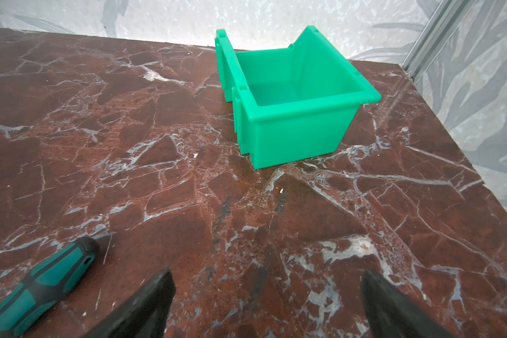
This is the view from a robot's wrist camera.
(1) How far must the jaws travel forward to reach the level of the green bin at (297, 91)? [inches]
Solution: 10 inches.
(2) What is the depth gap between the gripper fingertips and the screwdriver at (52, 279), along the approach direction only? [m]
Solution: I'd say 0.02 meters.
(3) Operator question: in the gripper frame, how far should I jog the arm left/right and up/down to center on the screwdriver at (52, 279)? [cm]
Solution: Move 14 centimeters to the left and 3 centimeters down.
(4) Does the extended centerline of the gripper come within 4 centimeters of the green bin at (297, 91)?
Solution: No
